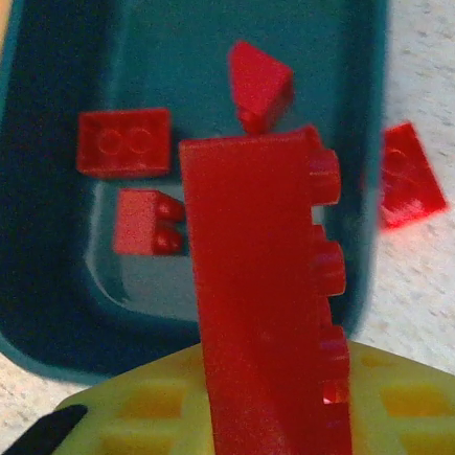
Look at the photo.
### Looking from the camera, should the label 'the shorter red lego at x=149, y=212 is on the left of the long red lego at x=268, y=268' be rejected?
no

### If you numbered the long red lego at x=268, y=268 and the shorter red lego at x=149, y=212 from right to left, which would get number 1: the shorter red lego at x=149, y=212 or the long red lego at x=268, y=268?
the long red lego

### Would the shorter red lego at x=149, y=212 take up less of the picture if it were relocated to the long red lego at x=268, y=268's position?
no

